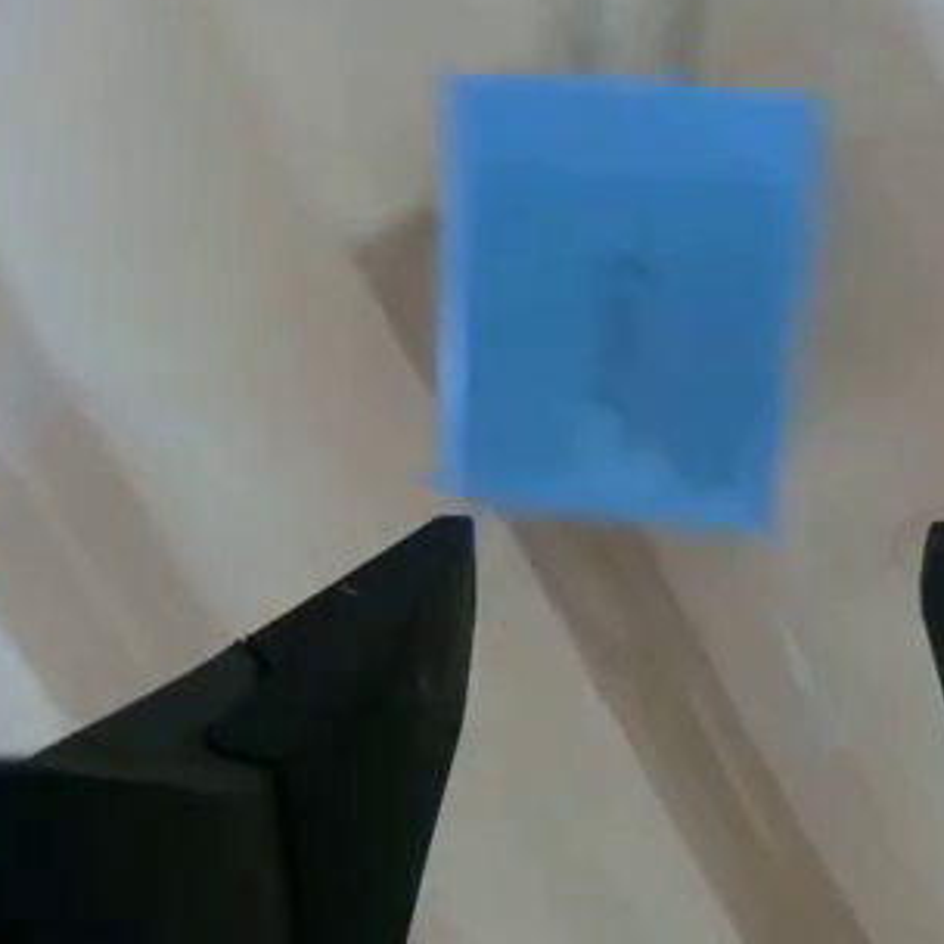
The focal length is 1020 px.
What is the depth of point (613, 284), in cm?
12.2
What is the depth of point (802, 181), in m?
0.12
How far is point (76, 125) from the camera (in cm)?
15.0
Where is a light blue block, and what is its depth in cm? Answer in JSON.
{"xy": [628, 184], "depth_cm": 11.9}
